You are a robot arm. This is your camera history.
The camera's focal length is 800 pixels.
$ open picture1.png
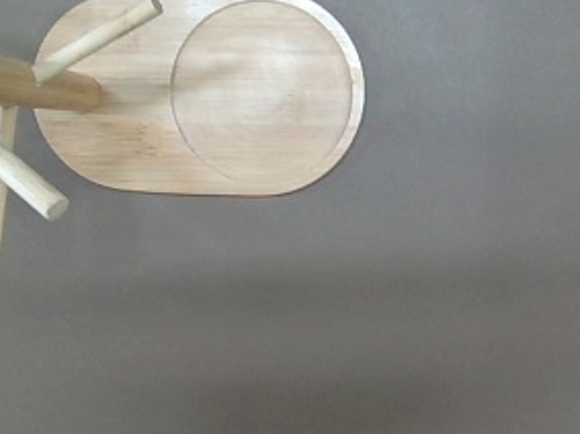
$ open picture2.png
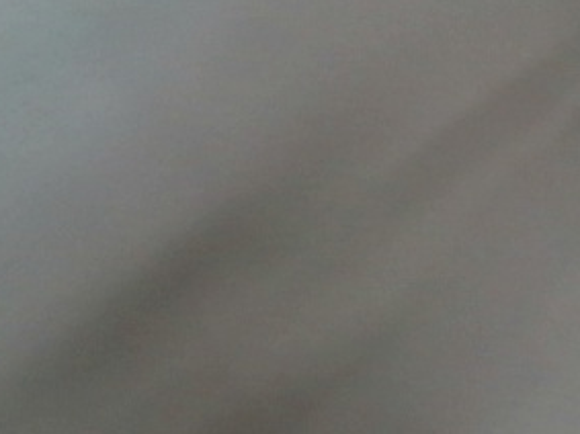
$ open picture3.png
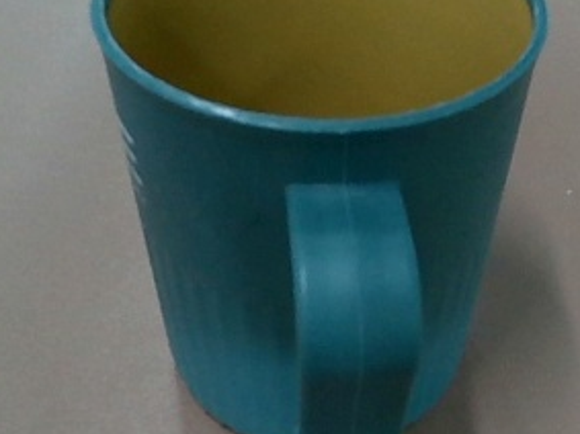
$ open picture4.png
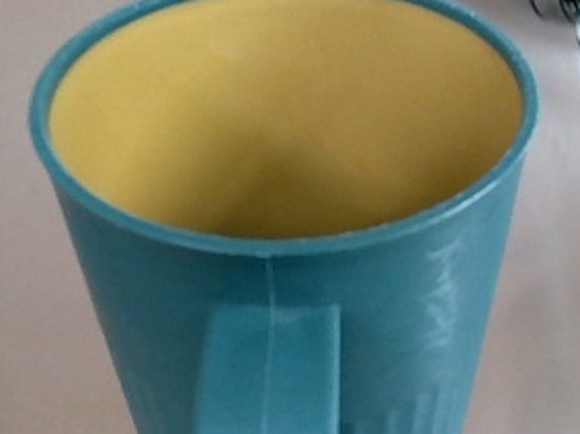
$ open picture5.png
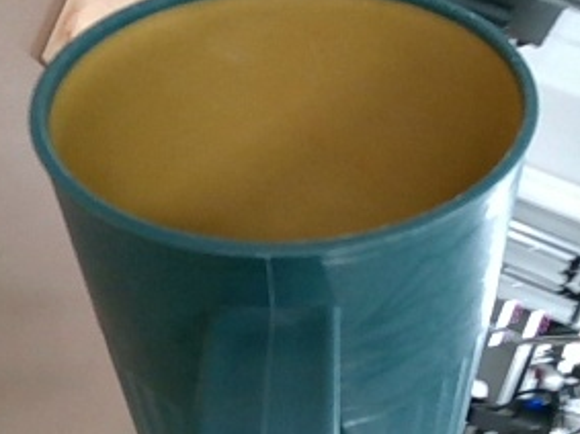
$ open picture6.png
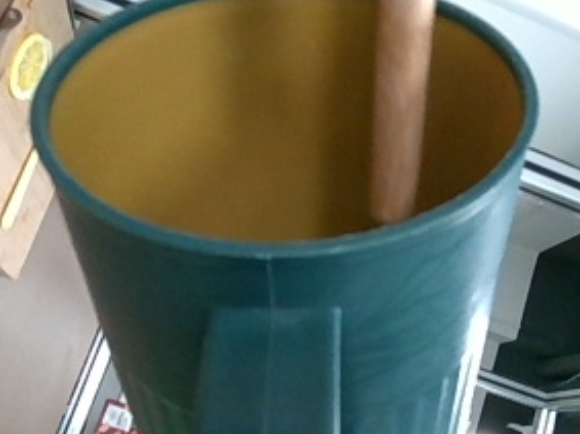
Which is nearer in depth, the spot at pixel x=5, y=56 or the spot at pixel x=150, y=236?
The spot at pixel x=150, y=236 is nearer.
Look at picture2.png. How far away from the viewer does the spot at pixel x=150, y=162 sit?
Looks like 17.2 in.
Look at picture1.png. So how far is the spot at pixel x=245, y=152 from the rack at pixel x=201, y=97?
That's roughly 1.8 in.
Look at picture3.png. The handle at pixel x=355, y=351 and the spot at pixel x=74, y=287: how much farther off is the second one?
4.3 in farther.
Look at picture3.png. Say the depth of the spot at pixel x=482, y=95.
Roughly 4.9 in from the viewpoint.
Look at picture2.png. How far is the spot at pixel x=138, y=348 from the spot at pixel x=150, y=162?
About 4.1 in.
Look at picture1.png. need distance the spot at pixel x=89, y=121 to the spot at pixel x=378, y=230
Looks like 8.2 in.
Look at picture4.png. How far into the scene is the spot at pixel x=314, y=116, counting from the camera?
The spot at pixel x=314, y=116 sits about 6.6 in away.
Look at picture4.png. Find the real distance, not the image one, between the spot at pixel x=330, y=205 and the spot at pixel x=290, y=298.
My estimate is 2.9 in.
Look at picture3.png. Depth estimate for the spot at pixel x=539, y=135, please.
Its depth is about 10.8 in.
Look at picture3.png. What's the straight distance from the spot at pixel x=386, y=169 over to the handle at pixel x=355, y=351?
Roughly 1.1 in.
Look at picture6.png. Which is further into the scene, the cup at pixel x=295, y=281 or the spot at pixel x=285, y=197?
The spot at pixel x=285, y=197 is farther.
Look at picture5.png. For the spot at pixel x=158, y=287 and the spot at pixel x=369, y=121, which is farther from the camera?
That's the spot at pixel x=369, y=121.
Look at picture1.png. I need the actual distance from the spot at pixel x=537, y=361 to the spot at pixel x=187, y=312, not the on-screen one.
I get 9.9 in.
